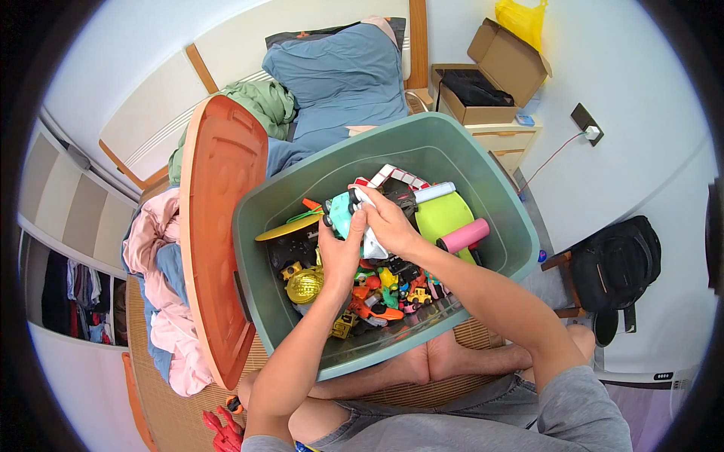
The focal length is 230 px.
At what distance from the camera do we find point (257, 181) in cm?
52.6

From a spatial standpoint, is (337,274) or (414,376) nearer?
(337,274)

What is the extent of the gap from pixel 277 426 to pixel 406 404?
1.235 feet

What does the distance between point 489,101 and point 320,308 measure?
85.0cm

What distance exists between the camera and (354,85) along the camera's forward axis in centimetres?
64.6

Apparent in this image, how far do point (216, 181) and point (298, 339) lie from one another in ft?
0.891

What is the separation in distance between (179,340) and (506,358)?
97.5 cm

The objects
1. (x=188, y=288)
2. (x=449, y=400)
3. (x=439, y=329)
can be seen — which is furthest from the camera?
(x=449, y=400)

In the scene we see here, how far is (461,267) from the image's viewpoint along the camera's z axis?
29.3 cm

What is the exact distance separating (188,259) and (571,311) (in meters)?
1.054

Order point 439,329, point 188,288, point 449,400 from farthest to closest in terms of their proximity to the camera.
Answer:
point 449,400, point 439,329, point 188,288

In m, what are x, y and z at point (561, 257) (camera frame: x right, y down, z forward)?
(0.725, 0.083, 0.665)

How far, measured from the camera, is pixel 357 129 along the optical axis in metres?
0.650

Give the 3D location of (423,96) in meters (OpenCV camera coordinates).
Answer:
(0.214, -0.566, 0.801)

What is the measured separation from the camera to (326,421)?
0.379 metres

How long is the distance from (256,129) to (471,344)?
0.756 meters

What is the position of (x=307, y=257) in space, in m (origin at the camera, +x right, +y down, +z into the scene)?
(-0.138, 0.048, 0.492)

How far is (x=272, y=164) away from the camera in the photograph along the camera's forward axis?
0.590m

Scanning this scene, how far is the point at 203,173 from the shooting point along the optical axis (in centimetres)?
25.0

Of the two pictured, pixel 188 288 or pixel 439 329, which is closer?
pixel 188 288

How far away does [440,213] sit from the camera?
0.494 m

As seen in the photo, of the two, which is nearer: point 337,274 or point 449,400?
point 337,274

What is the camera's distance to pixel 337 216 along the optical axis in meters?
0.334
